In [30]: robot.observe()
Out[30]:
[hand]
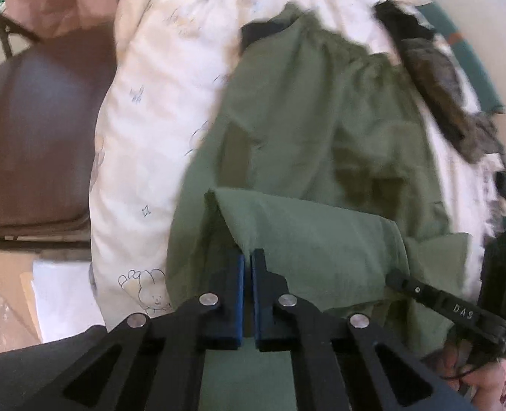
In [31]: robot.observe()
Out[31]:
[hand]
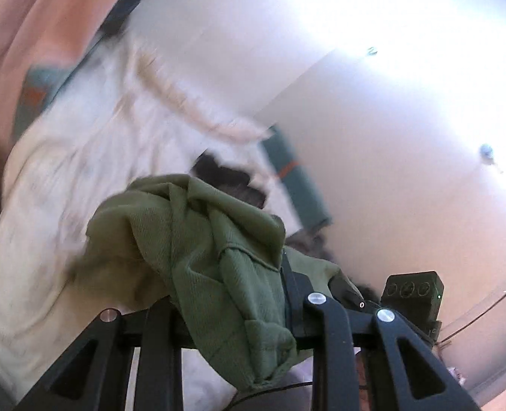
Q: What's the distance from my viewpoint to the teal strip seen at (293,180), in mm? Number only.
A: 1520
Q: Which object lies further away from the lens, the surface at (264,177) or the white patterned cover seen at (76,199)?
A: surface at (264,177)
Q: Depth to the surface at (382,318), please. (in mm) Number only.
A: 70
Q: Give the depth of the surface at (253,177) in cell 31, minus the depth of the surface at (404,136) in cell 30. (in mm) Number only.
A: 965
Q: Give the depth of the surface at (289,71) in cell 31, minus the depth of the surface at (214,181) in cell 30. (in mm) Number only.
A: 1540
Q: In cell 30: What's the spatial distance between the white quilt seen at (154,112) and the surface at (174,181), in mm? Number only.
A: 76
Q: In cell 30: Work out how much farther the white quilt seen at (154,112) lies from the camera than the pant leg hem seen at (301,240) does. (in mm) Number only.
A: 47
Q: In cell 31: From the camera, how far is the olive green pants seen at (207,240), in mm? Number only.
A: 93
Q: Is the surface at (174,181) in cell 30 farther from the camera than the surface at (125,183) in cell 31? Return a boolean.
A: false
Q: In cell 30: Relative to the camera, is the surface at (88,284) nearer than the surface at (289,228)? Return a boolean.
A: false
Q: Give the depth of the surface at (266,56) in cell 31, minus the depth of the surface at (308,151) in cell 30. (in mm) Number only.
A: 1331
